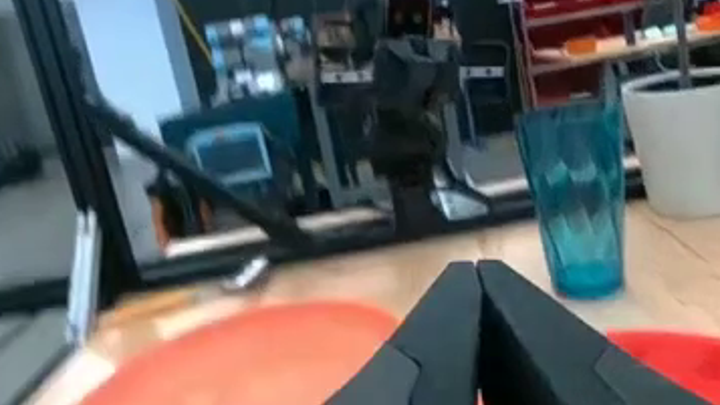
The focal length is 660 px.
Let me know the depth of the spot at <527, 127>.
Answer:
about 51.7 centimetres
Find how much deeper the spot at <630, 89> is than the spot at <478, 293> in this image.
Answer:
about 58.8 centimetres
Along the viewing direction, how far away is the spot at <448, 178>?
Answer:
about 80.4 centimetres
